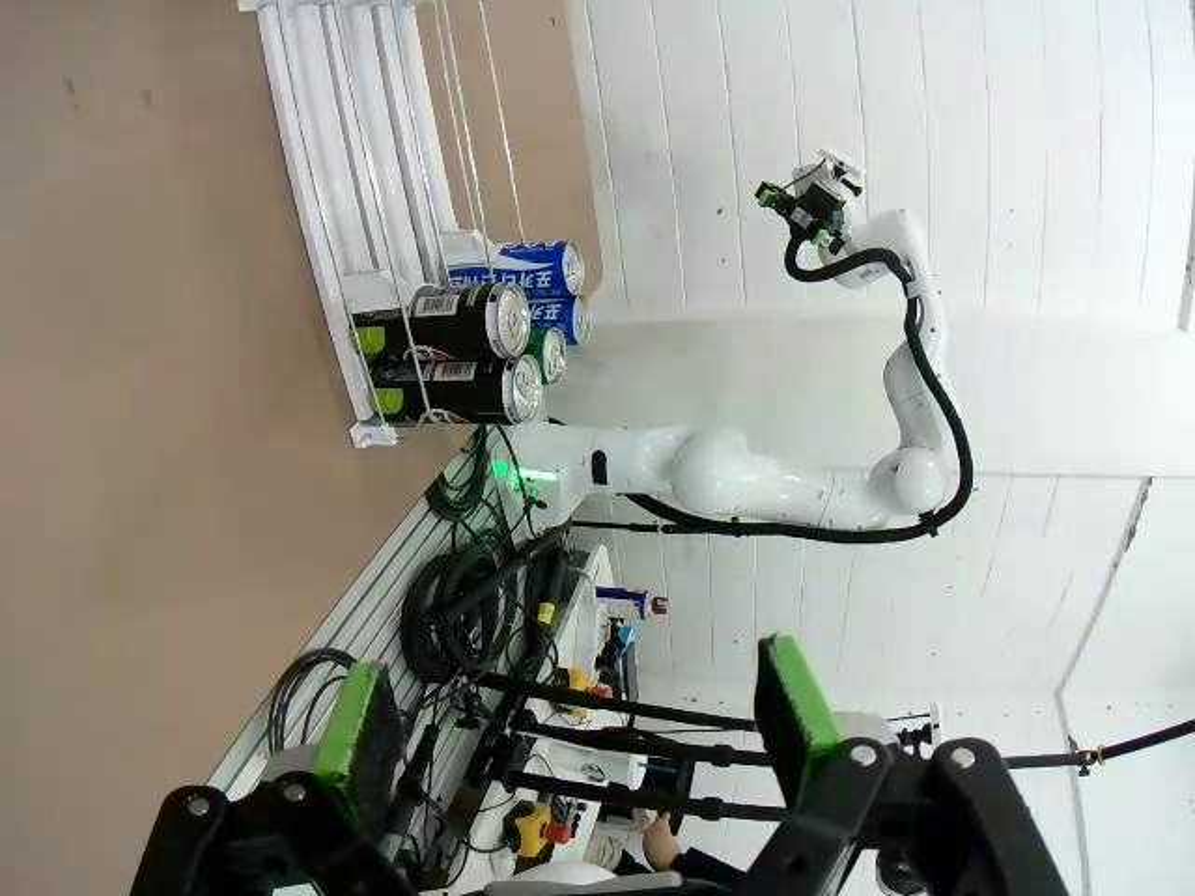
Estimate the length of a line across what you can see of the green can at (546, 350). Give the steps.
Physical size ≈ 4.6 cm
Endpoints: (546, 329), (546, 383)
Apparent size = 383 - 329 = 54 px
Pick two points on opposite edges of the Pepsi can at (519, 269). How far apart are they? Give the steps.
Physical size ≈ 13.1 cm
Endpoints: (449, 269), (583, 269)
Apparent size = 583 - 449 = 134 px
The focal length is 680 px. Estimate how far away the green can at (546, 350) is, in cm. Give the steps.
Depth = focal length * physical size / apparent size = 680 * 4.6 / 54 = 57.9 cm
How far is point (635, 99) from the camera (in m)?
1.813
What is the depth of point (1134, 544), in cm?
198.6
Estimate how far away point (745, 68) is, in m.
1.671
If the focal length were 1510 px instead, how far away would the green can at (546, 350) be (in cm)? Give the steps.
Depth = focal length * physical size / apparent size = 1510 * 4.6 / 54 = 128.6 cm
